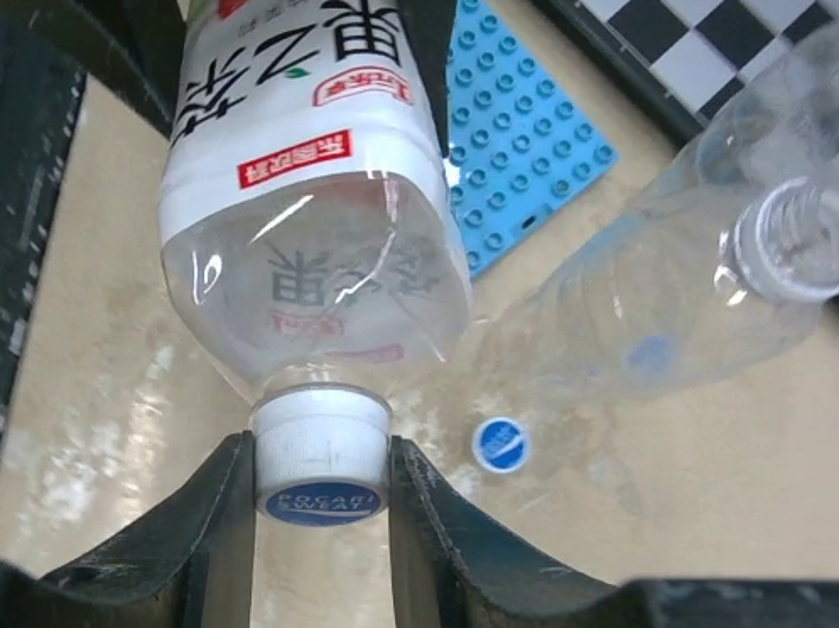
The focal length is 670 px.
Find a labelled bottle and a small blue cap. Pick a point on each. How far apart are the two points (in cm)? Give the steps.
Labelled bottle: pixel (314, 265), depth: about 14.4 cm
Small blue cap: pixel (498, 443), depth: about 33.7 cm
Gap in the image plane: about 10.6 cm
Depth gap = 33.7 - 14.4 = 19.3 cm
Total distance = sqrt(gap in the image plane^2 + depth gap^2) = sqrt(10.6^2 + 19.3^2) = 22.0 cm
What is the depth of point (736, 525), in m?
0.353
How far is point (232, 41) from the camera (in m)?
0.171
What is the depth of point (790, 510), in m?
0.356
